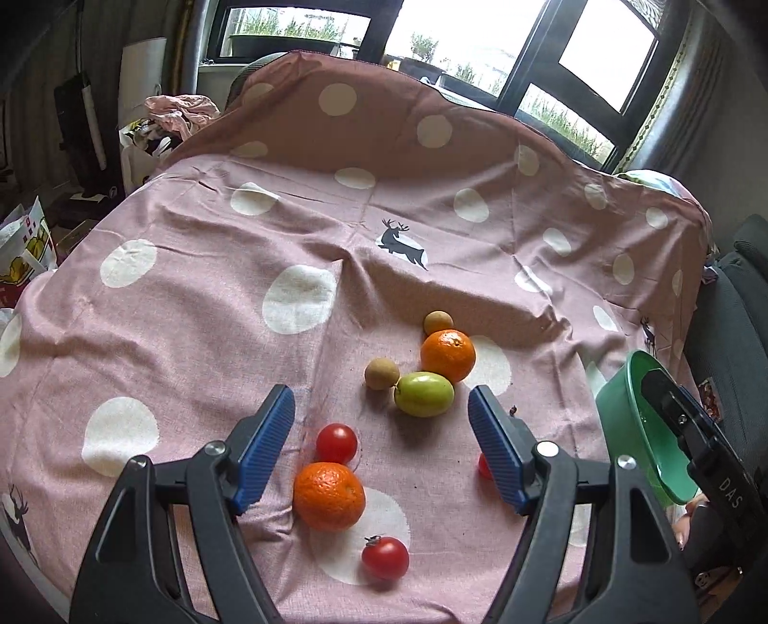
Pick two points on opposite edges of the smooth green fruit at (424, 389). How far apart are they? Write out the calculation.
Physical span: about 3.4 cm
Edges: (424, 371), (424, 417)
Span in the image = 417 - 371 = 46 px
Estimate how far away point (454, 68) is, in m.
0.872
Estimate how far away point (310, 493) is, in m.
0.128
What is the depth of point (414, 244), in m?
0.370
